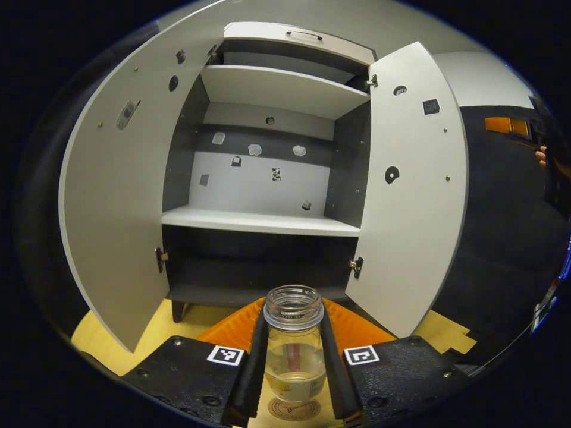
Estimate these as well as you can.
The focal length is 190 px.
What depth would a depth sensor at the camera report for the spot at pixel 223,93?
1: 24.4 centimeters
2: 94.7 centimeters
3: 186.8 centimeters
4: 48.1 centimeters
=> 4
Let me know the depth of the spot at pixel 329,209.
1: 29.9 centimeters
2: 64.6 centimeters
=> 2
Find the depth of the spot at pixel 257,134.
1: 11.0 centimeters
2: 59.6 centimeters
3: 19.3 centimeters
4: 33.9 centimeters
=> 2
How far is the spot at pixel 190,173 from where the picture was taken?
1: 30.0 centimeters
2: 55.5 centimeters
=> 2
